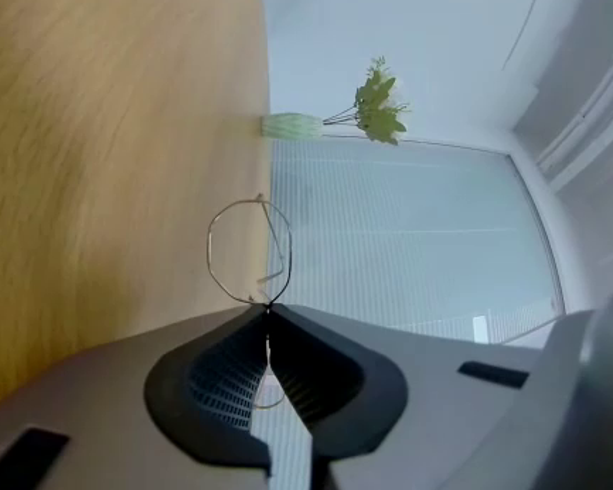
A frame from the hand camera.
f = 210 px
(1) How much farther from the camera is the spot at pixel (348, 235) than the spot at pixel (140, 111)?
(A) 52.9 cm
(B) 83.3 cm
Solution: B
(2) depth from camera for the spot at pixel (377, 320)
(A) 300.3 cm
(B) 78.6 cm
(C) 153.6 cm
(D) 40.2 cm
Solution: B
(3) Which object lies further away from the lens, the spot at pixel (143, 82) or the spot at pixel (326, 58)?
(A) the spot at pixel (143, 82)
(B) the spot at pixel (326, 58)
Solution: B
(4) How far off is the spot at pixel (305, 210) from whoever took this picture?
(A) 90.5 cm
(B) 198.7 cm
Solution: A
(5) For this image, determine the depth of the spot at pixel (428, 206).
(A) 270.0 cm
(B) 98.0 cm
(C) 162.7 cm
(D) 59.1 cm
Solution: B
